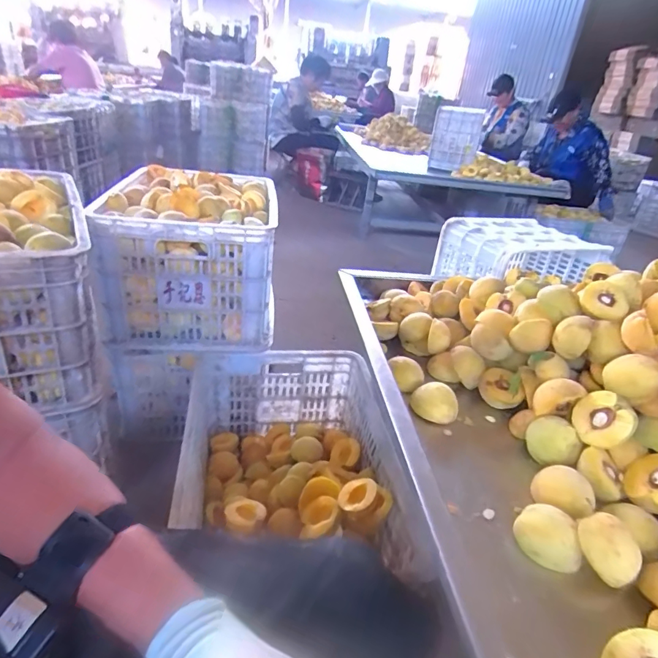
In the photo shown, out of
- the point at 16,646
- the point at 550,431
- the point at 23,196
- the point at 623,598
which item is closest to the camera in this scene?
the point at 16,646

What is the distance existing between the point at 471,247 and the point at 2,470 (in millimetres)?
1094

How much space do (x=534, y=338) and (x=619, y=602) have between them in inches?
13.49

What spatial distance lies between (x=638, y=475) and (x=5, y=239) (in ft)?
2.994

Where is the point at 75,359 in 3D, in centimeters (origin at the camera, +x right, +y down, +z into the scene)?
(-41.6, 5.0, 71.2)

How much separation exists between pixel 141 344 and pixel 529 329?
2.440ft

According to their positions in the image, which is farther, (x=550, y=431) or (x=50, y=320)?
(x=50, y=320)

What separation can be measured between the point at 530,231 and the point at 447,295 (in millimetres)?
516

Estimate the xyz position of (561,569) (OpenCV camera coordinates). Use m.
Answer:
(0.237, 0.245, 0.442)

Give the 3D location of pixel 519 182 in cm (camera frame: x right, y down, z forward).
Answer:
(107.4, -82.8, 244.9)

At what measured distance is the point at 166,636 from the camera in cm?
28.4

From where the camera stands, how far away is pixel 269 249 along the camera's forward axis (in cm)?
89.7

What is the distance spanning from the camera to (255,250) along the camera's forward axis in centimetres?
87.5

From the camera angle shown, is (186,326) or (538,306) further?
(186,326)

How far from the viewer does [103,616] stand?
300 mm

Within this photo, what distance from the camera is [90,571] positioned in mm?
300

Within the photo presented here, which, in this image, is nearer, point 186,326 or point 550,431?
point 550,431

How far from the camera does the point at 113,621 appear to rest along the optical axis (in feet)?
0.984

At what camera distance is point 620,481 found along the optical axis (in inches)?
20.63

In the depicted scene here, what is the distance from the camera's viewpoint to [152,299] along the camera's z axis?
887 millimetres

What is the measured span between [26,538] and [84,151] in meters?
2.637

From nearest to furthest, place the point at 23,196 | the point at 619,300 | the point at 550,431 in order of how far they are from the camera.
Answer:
1. the point at 550,431
2. the point at 619,300
3. the point at 23,196

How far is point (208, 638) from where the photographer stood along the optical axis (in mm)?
274
